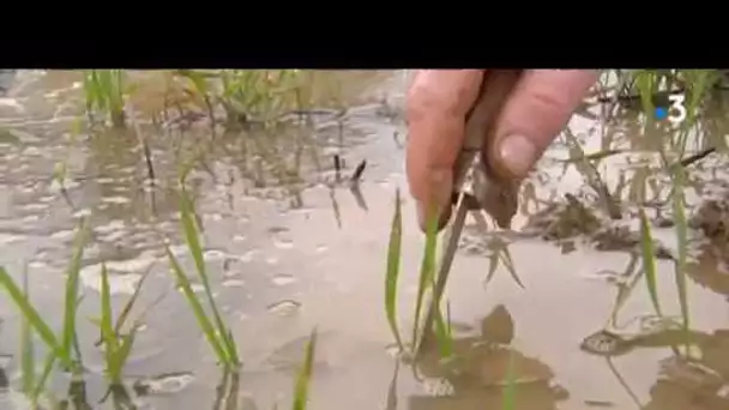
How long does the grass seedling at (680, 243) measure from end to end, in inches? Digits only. 3.2
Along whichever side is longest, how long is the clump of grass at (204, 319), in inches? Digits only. 3.1
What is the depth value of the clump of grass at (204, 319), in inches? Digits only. 33.2
